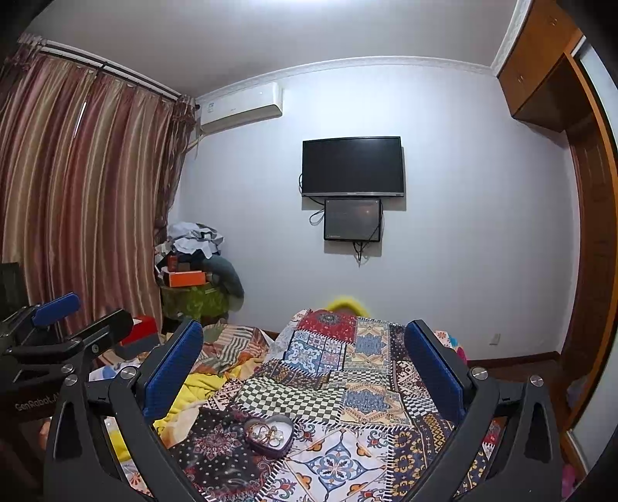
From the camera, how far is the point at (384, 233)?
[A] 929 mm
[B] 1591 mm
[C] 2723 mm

B

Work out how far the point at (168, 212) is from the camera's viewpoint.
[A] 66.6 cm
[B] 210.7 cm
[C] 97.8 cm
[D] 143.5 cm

B

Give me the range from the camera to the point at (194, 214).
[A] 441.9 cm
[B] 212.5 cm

B

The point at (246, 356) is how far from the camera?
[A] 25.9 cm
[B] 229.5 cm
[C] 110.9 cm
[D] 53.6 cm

C

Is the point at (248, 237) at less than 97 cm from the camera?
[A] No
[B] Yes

A

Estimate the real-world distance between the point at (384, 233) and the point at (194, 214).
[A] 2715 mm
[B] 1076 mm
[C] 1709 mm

C

